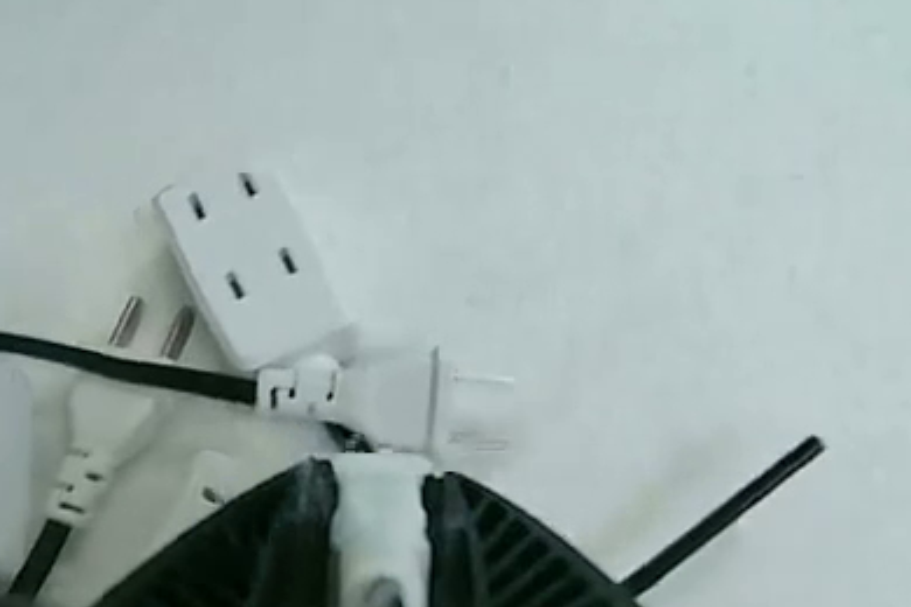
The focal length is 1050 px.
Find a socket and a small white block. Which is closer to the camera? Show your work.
Socket: pixel (251, 267), depth: about 22.3 cm
Small white block: pixel (381, 535), depth: about 12.6 cm
Comparison: 12.6 < 22.3
Answer: small white block
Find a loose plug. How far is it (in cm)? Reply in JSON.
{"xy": [414, 398], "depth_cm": 21.6}
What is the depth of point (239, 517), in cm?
12.2
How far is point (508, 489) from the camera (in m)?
0.22
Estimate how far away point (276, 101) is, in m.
0.27
